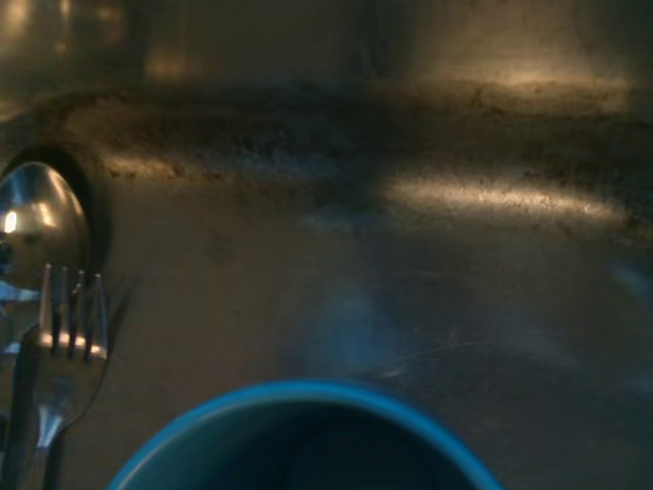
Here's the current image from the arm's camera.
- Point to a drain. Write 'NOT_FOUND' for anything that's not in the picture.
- NOT_FOUND
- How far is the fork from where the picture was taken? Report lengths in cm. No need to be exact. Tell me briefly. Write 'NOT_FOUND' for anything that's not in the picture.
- Looks like 25 cm.
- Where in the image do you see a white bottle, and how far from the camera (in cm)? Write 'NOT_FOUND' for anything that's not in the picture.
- NOT_FOUND
